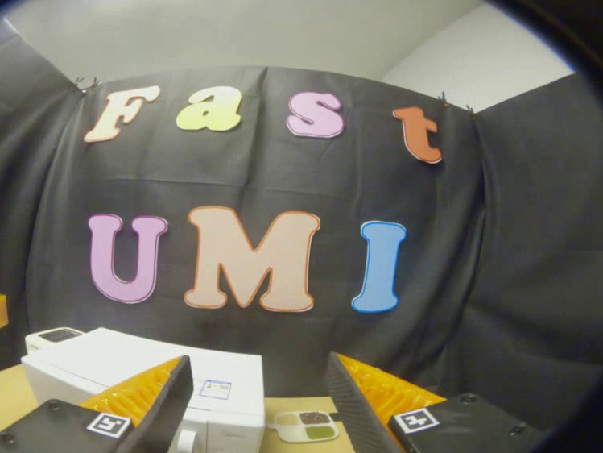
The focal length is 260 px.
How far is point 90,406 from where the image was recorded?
0.052 meters

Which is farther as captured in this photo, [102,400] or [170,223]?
[170,223]

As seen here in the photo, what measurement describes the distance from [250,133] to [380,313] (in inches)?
30.44

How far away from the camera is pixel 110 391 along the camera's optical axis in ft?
0.226

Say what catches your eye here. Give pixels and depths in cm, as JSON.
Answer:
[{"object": "white microwave", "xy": [225, 372], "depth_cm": 39.4}, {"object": "food tray", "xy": [305, 426], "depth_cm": 48.4}]

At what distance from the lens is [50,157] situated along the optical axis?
2.146ft

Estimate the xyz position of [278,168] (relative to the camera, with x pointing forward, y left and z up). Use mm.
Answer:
(785, 68, 206)

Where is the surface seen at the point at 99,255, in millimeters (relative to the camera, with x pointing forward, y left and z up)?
(611, 612, -86)

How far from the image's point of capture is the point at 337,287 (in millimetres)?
754

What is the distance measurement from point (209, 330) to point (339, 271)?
0.433 meters

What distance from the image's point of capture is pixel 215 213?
709 millimetres

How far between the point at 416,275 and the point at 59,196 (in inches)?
51.87

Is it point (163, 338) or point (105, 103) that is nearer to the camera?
point (163, 338)

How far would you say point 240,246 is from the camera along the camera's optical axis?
2.336 ft

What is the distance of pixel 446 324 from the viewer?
81.1 centimetres

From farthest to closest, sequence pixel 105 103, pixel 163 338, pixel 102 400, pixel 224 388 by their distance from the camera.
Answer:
pixel 105 103, pixel 163 338, pixel 224 388, pixel 102 400

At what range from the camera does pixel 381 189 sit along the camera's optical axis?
0.826 meters

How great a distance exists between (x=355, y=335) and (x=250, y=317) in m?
0.340
